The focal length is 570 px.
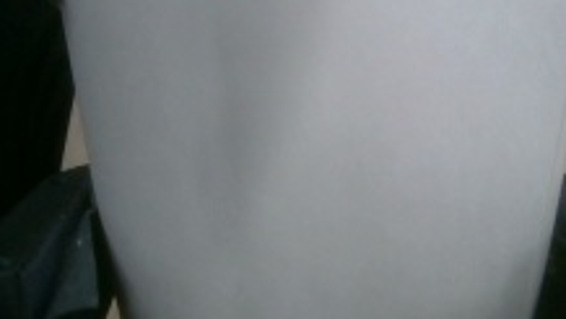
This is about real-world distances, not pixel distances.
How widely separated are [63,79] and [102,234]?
0.206m

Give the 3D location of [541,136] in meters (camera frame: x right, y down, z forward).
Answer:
(0.030, -0.003, 0.066)

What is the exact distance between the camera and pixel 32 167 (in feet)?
0.828

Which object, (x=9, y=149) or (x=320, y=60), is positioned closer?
(x=320, y=60)

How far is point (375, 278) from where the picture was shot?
66 mm

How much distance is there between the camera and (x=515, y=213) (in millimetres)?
69

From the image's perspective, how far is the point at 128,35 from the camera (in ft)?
0.198

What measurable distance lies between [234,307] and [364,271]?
0.016 meters

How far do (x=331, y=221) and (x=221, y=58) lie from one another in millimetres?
21

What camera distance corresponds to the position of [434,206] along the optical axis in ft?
0.210

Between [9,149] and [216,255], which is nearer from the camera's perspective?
[216,255]

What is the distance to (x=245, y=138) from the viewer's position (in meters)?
0.060

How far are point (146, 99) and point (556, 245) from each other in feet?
0.201

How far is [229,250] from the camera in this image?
66 mm

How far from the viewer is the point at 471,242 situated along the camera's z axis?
0.068 m

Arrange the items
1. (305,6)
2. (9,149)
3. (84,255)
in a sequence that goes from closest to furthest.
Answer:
(305,6), (84,255), (9,149)

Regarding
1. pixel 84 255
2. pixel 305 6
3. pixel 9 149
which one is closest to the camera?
pixel 305 6

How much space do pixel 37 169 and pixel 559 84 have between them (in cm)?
23.7

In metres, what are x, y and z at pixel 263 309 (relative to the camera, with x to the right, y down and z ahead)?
(-0.002, 0.018, 0.068)

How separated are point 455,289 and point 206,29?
0.042 m

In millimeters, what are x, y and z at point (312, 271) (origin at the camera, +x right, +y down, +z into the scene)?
(3, 13, 65)

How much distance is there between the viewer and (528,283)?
0.248 feet

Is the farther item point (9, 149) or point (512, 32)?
point (9, 149)
